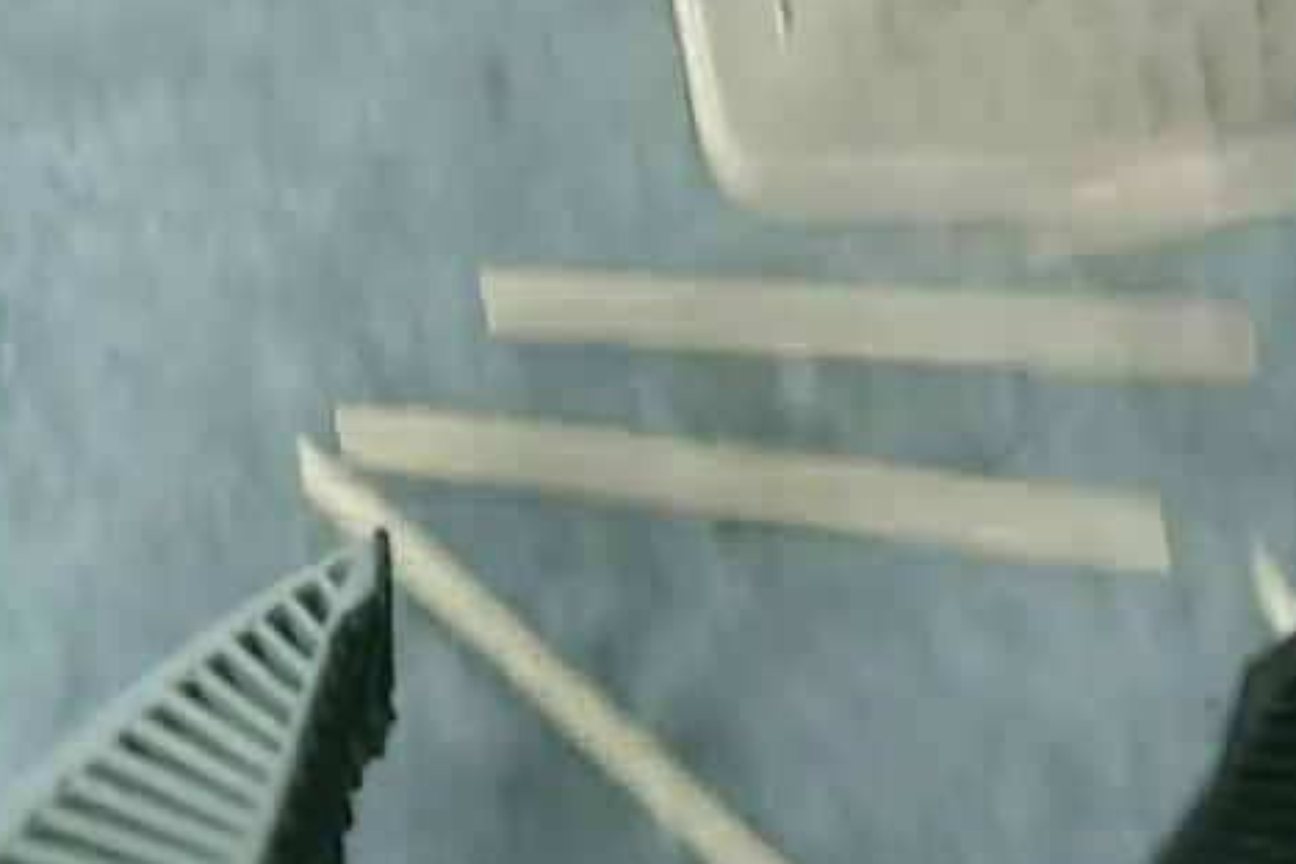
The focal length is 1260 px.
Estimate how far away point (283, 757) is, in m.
0.092
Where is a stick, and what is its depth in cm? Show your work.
Pixel: (1034, 522)
Edges: (750, 518), (759, 449)
Span in pixels = √((759 - 750)² + (518 - 449)²) = 70 px
True span ≈ 1.4 cm
Distance from the camera = focal length × true span / span in pixels = 1260 × 1.4 / 70 = 25.2 cm
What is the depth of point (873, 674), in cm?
26.4
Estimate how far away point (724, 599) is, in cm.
25.7
